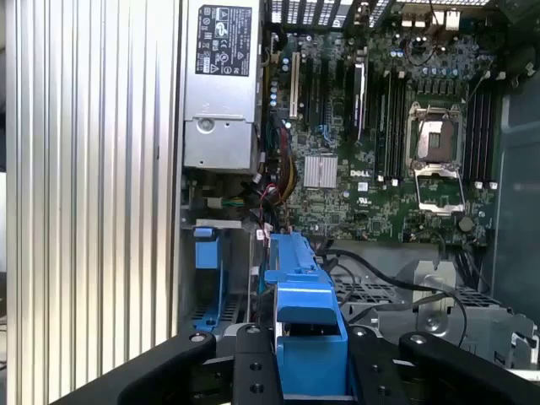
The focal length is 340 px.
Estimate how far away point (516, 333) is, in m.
0.355
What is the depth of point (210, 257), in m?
0.333
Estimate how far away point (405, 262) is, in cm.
48.6
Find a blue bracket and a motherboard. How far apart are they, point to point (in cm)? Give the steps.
Blue bracket: pixel (208, 238), depth ≈ 33.3 cm
Motherboard: pixel (357, 100), depth ≈ 39.3 cm
Difference in the image plane ≈ 22.7 cm
Depth difference = 39.3 - 33.3 = 6.0 cm
Distance = √(difference in the image plane² + depth difference²) = √(22.7² + 6.0²) = 23.5 cm
